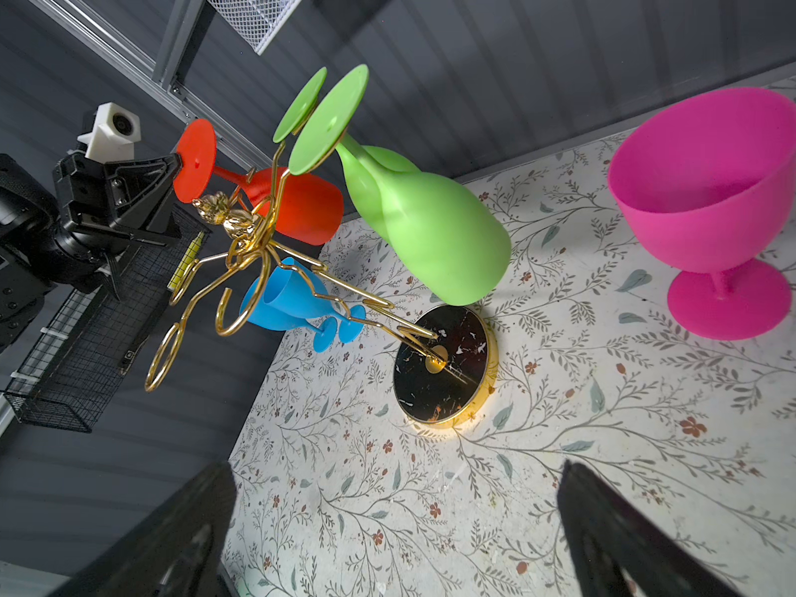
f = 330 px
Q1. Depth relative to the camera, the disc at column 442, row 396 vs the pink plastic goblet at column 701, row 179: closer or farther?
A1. farther

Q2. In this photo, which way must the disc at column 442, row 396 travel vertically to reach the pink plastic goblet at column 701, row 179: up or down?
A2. up

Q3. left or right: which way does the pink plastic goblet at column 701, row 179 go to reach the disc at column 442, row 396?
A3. left

